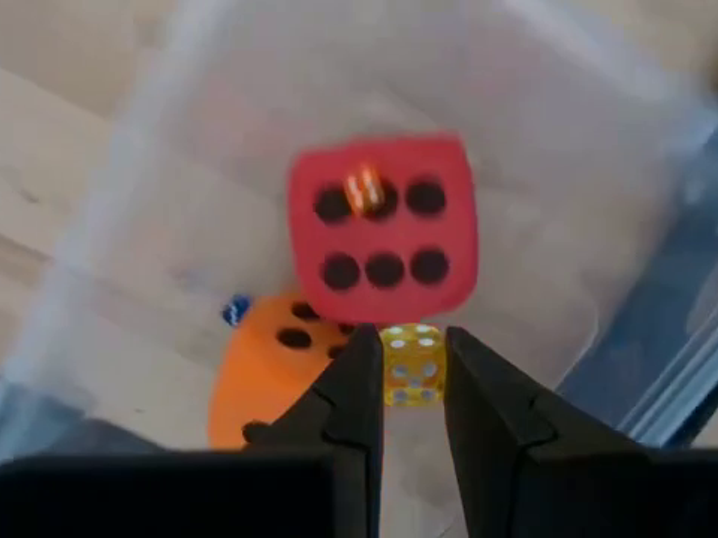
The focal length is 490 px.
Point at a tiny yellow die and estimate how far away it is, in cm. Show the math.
Location: (413, 363)
Opposite edges: (412, 323), (412, 405)
Apparent size = 405 − 323 = 82 px
Real size ≈ 1.8 cm
Depth = focal length × real size ÷ apparent size = 490 × 1.8 ÷ 82 = 10.8 cm
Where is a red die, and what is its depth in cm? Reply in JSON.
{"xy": [376, 230], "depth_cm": 18.4}
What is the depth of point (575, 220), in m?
0.286
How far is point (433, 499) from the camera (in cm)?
33.4
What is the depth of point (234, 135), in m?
0.280
